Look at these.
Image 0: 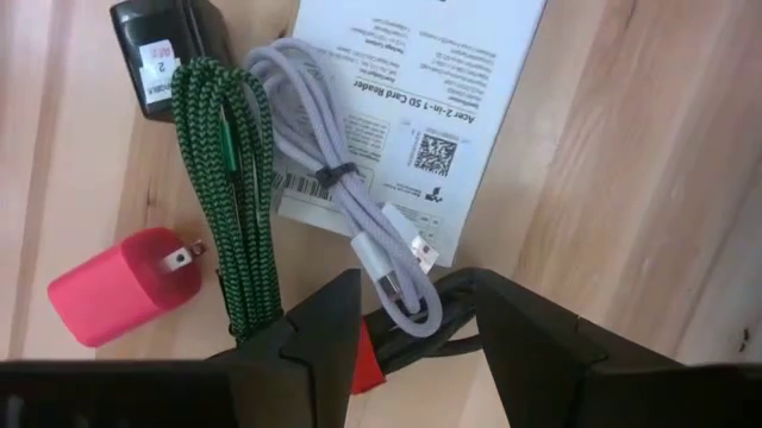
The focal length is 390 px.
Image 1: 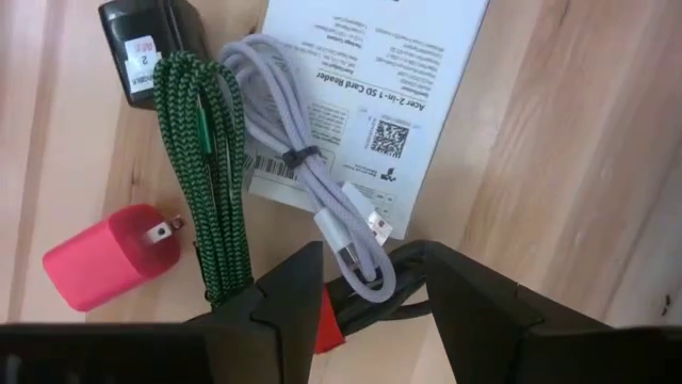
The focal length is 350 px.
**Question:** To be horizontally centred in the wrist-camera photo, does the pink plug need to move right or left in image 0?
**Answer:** right

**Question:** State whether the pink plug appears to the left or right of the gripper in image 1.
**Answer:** left

